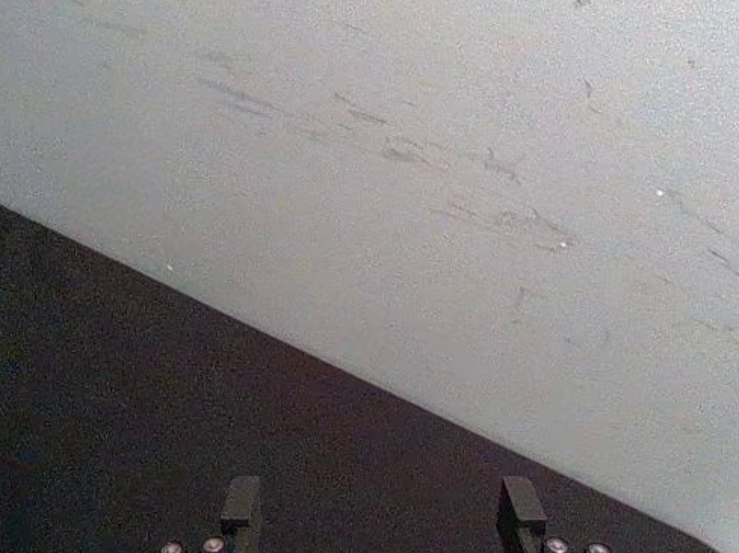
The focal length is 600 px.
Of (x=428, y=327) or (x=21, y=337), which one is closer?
(x=21, y=337)

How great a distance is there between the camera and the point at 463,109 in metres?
0.379

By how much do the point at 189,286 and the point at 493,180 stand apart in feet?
0.822

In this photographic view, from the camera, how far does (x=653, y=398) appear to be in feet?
1.323

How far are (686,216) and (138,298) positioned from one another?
14.60 inches

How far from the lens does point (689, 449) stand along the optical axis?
0.407 m

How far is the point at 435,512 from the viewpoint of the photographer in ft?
1.142

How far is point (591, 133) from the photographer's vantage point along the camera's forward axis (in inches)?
14.32

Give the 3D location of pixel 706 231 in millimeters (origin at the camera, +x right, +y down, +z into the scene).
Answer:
(202, -27, 363)

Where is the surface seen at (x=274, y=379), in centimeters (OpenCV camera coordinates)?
(-6.5, 7.1, 40.4)

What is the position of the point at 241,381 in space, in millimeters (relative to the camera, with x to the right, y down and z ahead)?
(-85, 70, 390)

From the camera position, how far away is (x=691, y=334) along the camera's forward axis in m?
0.384

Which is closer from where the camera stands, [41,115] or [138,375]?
[138,375]

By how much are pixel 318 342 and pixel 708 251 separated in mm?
271

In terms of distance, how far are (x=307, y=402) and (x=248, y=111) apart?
20.5 cm

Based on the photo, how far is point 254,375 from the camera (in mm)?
400

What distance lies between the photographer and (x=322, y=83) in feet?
1.307

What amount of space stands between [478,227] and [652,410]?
0.174 meters

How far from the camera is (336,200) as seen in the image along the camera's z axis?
421 millimetres

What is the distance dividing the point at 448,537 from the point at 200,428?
0.513 ft
